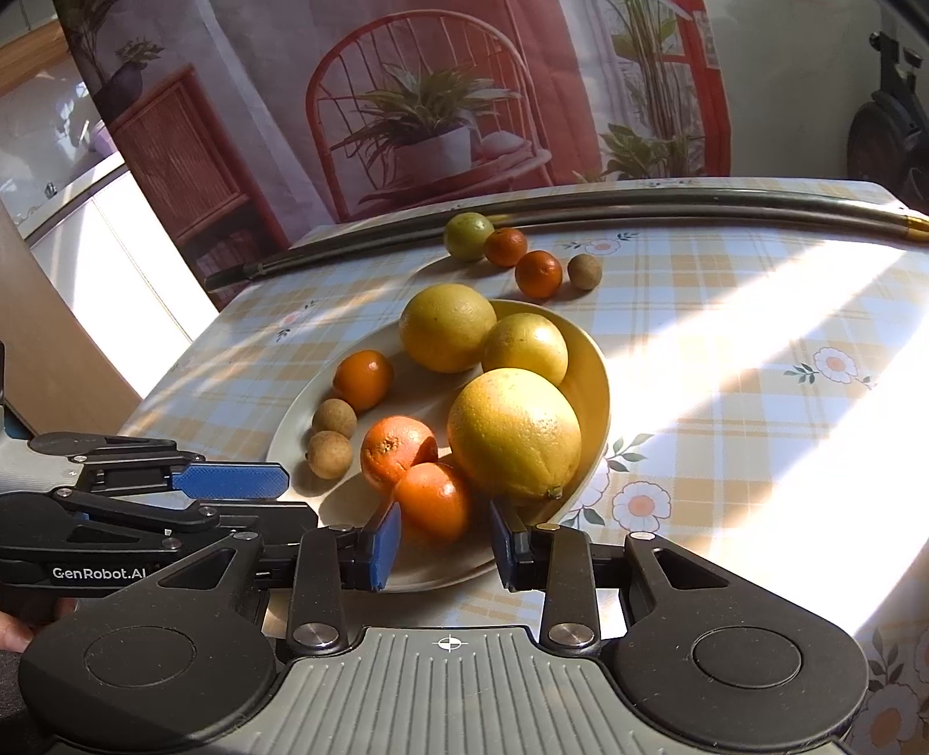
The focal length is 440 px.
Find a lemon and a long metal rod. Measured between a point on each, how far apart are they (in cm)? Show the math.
Lemon: at (514, 431), depth: about 16.5 cm
Long metal rod: at (662, 202), depth: about 32.7 cm
Offset in the image plane: about 25.9 cm
Depth offset = 32.7 - 16.5 = 16.2 cm
Total distance = sqrt(offset in the image plane^2 + depth offset^2) = sqrt(25.9^2 + 16.2^2) = 30.5 cm
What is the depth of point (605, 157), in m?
0.749
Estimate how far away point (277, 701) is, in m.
0.043
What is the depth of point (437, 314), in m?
0.244
